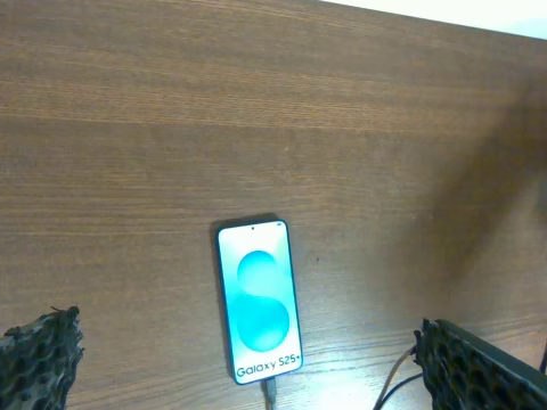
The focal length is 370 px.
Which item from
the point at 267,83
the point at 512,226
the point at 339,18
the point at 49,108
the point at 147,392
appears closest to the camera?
the point at 49,108

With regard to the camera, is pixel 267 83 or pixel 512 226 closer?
pixel 267 83

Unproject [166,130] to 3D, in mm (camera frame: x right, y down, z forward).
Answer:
(-103, -72, 353)

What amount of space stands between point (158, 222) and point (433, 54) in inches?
15.77

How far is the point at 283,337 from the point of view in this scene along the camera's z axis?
379 mm

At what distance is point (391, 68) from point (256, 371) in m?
0.379

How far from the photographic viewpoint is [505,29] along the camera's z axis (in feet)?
1.716

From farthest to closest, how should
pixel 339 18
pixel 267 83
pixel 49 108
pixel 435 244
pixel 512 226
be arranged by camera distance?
pixel 512 226 > pixel 435 244 > pixel 339 18 > pixel 267 83 > pixel 49 108

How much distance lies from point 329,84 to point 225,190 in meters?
0.173

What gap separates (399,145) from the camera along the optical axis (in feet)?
1.495

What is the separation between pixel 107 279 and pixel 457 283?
41.6 centimetres

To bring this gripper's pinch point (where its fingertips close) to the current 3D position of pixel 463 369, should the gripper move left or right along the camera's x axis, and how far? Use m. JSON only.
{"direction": "right", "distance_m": 0.048}

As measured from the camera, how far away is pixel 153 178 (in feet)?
1.139

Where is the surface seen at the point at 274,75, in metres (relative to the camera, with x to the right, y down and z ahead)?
(0.000, -0.139, 0.397)

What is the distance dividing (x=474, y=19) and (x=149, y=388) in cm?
58.2

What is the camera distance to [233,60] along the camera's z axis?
38.1 centimetres

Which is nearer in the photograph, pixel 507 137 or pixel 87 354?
pixel 87 354

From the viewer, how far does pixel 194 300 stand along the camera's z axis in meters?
0.357

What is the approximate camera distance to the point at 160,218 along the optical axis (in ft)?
1.142

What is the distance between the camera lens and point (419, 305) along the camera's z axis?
0.458m

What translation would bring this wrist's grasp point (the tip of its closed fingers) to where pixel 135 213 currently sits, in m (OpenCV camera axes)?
(-0.124, -0.026, 0.245)

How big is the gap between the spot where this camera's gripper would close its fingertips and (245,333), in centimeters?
28.7

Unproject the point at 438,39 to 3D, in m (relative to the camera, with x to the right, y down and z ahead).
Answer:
(0.212, -0.214, 0.486)

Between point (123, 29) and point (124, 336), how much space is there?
28.8 centimetres

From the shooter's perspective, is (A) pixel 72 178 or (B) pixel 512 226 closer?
(A) pixel 72 178

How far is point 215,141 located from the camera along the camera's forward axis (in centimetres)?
37.1

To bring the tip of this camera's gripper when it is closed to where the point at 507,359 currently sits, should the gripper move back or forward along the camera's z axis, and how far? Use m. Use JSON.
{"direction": "back", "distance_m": 0.022}
